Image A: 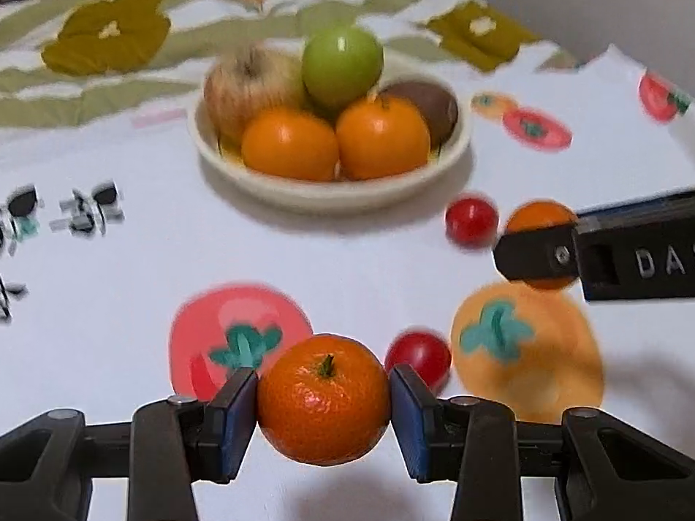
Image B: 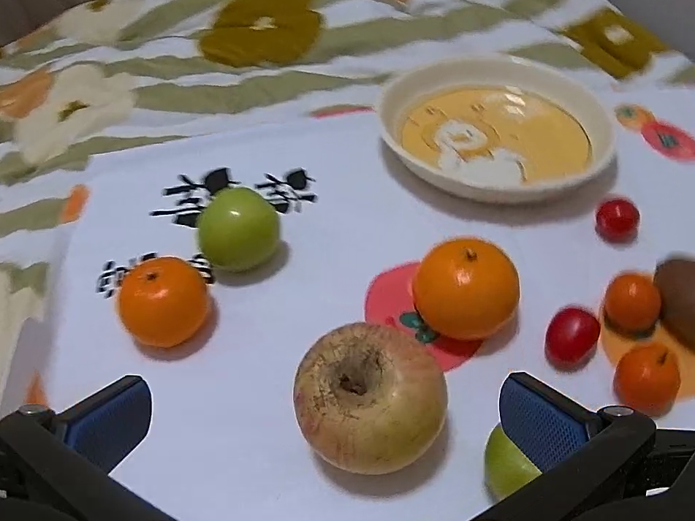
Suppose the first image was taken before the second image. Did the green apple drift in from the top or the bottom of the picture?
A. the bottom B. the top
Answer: B
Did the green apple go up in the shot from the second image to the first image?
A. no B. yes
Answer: B
